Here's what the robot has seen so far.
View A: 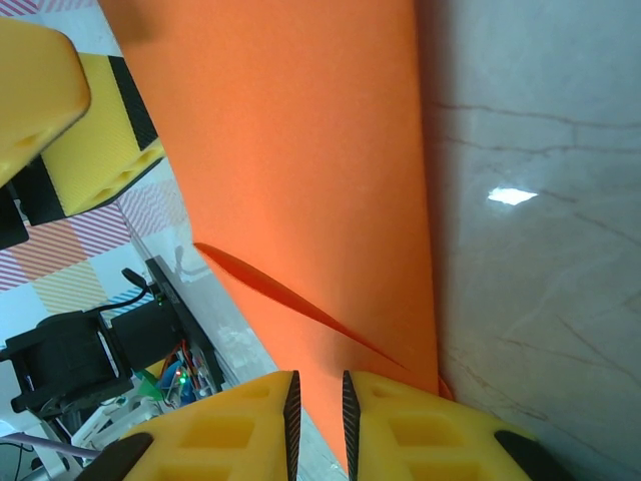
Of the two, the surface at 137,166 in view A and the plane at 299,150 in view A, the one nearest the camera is the plane at 299,150 in view A.
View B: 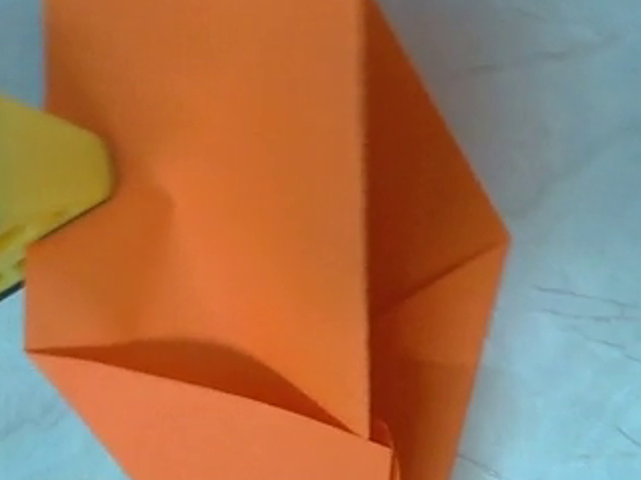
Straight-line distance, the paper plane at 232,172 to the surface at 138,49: 3.9 cm.
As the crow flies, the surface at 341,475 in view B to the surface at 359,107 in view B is 8.0 cm.
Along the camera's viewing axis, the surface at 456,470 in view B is 18.4 cm out.
